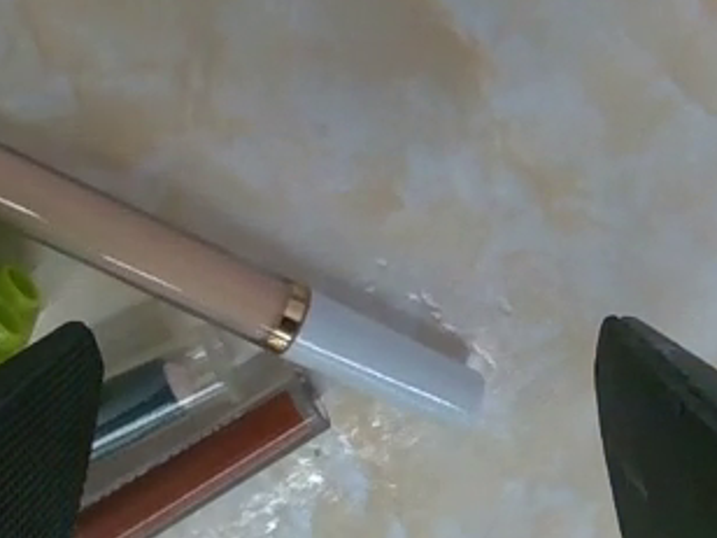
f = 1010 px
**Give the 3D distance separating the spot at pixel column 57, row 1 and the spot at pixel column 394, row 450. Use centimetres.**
11.0 cm

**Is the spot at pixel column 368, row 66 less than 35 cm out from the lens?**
Yes

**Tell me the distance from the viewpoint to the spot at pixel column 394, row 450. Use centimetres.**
21.0 cm

